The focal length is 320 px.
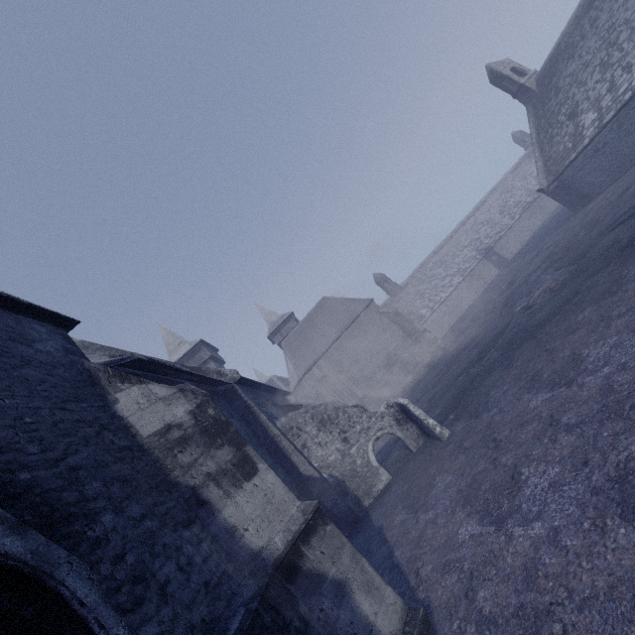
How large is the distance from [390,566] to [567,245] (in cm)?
1876

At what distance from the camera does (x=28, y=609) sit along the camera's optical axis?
2000 millimetres

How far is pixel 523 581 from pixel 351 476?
8.76 meters

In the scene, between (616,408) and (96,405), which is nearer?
(96,405)

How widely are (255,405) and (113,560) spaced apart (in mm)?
10222

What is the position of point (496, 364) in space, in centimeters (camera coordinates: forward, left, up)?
(1180, -665, -175)

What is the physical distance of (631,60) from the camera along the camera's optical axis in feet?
55.4

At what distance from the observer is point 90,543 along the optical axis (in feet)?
8.90

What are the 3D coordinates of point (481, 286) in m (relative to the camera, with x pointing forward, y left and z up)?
(40.91, -21.16, 4.03)

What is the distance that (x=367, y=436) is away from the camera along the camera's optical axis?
12414mm

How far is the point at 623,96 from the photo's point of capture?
57.0ft

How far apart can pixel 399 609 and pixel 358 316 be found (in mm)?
25448

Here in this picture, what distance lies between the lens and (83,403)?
427 cm

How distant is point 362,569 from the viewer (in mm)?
4656

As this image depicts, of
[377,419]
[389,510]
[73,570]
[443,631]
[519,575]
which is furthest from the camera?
[377,419]

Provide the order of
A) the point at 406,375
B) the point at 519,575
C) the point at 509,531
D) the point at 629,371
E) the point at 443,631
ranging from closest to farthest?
the point at 519,575, the point at 443,631, the point at 509,531, the point at 629,371, the point at 406,375

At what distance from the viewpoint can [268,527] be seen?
4.55m

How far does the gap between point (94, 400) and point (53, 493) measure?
1.95 metres

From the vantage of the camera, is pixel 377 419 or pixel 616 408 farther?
pixel 377 419

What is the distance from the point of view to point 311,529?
15.4 ft

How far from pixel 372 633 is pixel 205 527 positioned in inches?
101

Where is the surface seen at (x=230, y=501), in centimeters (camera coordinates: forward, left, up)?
(455, 124, -264)
